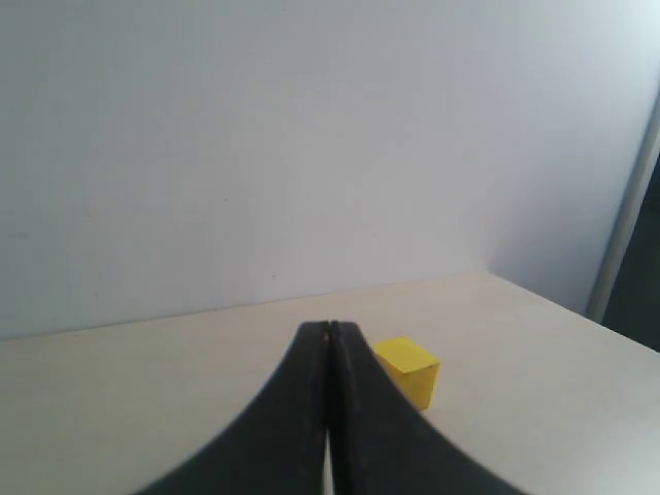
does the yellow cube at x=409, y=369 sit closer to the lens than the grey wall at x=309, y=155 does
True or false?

true

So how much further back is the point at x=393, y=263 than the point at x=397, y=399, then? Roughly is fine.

78 centimeters

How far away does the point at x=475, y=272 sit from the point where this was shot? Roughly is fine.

100 centimeters

